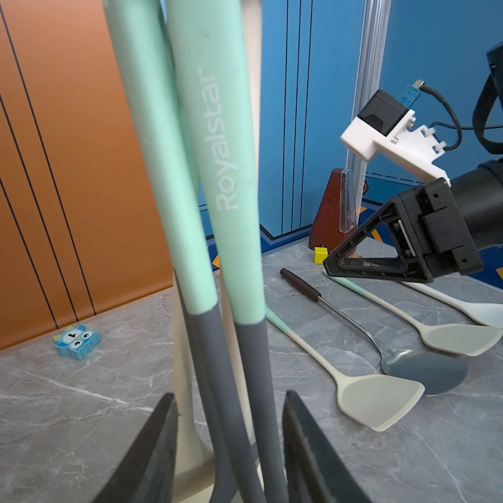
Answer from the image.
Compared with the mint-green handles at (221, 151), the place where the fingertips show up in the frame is lower.
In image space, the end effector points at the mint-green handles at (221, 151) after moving up.
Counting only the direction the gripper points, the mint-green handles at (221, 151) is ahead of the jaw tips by 0.01 m.
